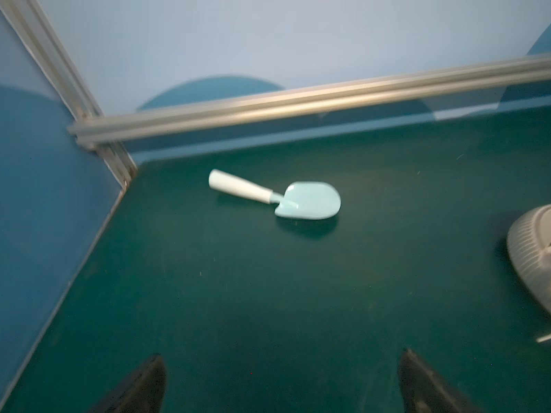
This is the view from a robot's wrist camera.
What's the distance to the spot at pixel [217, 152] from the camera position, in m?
0.467 m.
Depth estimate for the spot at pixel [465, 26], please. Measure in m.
0.389 m.
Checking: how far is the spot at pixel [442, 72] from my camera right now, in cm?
39.4 cm.
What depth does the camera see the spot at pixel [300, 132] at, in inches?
18.2 in.
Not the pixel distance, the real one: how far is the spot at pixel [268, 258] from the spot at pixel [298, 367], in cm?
11.3 cm.
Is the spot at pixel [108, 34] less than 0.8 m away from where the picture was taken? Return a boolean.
True
